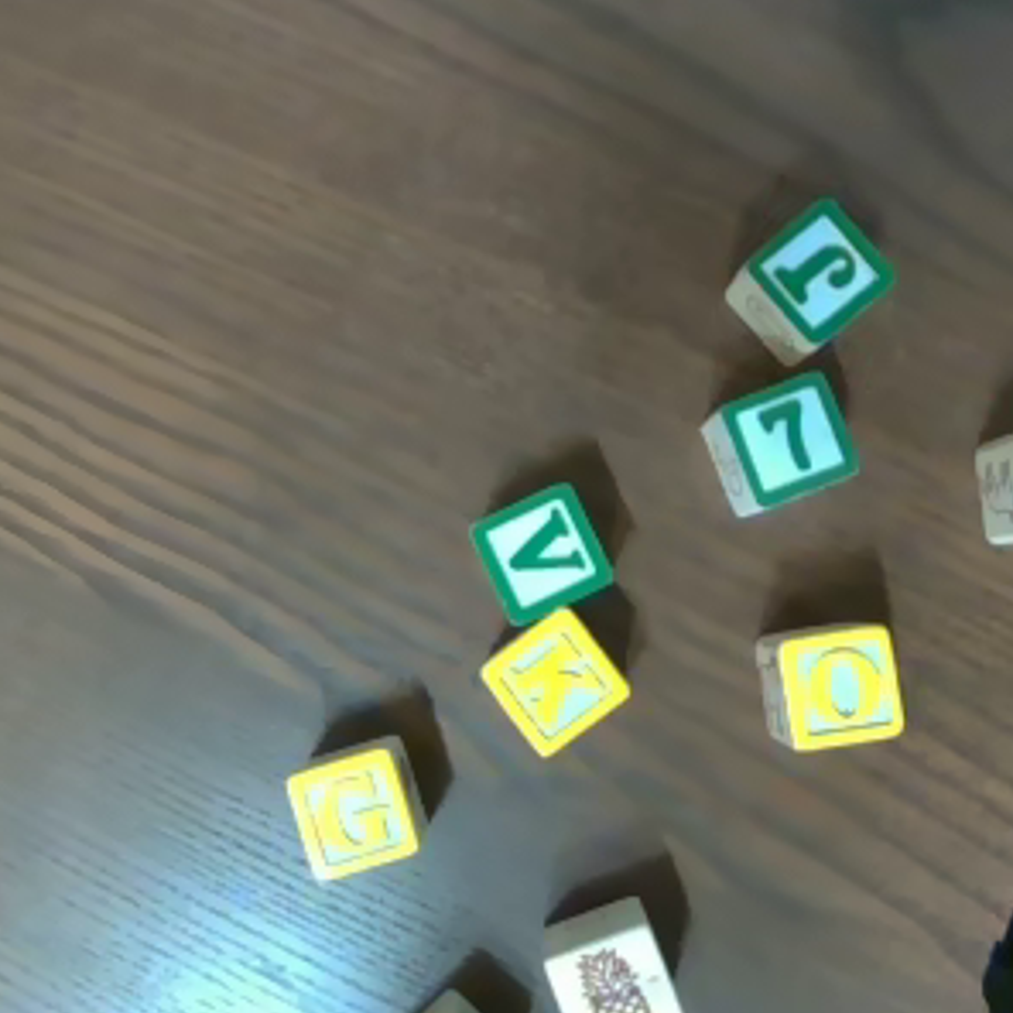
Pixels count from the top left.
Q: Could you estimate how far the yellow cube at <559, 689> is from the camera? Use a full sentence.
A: Seen from the camera, the yellow cube at <559, 689> lies at a depth of 11.8 in.
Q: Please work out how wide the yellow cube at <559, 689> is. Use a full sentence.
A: Width-wise, the yellow cube at <559, 689> comes in at 1.2 in.
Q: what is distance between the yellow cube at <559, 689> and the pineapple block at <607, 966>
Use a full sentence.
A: The distance from the yellow cube at <559, 689> to the pineapple block at <607, 966> is 3.0 in.
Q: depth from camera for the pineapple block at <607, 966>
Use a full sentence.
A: Along the camera's viewing axis, the pineapple block at <607, 966> is 11.7 in out.
